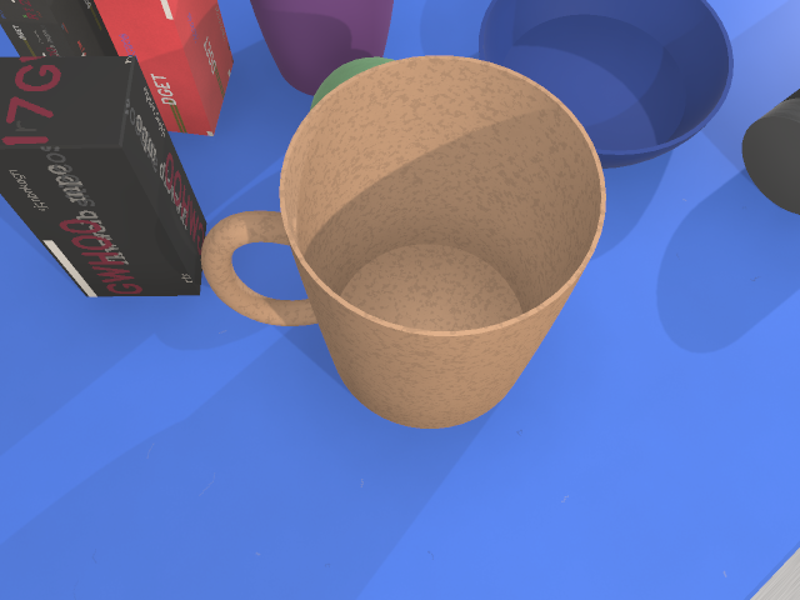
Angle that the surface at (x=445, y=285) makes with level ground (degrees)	0 deg
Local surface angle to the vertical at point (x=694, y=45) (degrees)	24 deg
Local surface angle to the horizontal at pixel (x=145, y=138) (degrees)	90 deg
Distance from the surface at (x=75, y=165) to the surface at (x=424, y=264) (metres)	0.149m
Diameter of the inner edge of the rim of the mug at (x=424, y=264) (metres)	0.091m
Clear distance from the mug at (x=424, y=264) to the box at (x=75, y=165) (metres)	0.025m
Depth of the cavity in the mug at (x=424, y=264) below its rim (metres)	0.112m
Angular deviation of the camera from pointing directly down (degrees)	24 deg
